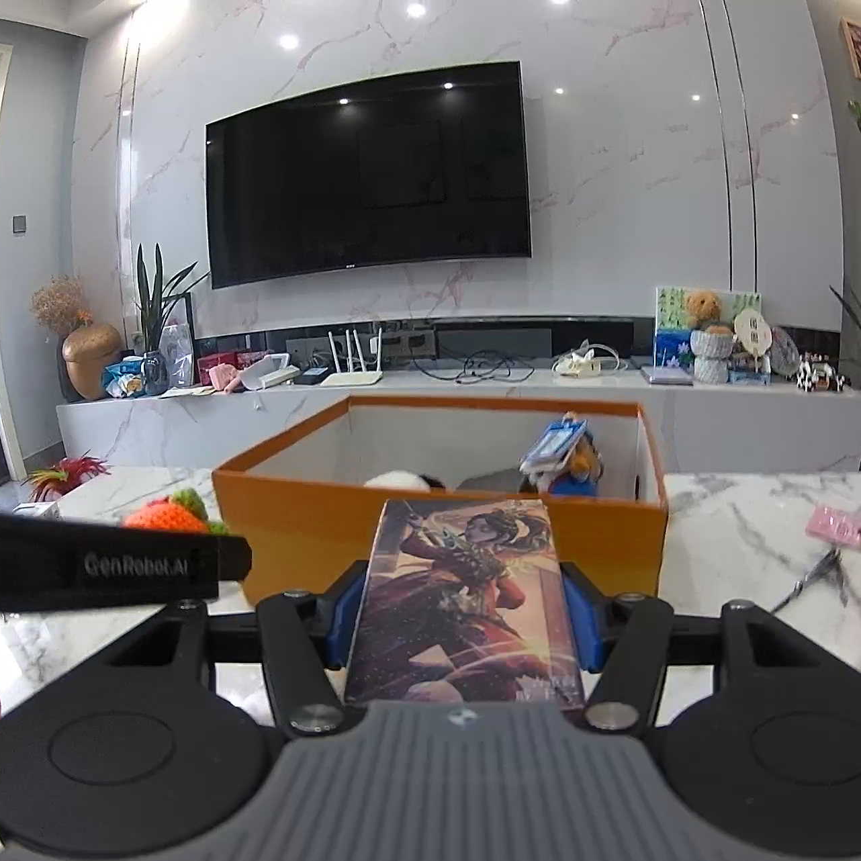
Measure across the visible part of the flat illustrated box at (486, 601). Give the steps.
True size ~ 5.0 cm
Edges: (363, 597), (567, 604)
Apparent size = sqrt((567 - 363)**2 + (604 - 597)**2) = 204 px
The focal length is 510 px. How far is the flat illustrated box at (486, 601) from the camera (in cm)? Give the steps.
Depth = focal length * true size / apparent size = 510 * 5.0 / 204 = 12.5 cm
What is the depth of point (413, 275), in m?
1.676
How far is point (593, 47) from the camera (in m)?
1.283
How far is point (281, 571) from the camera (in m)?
0.328
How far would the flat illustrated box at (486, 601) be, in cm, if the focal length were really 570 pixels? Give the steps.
Depth = focal length * true size / apparent size = 570 * 5.0 / 204 = 14.0 cm
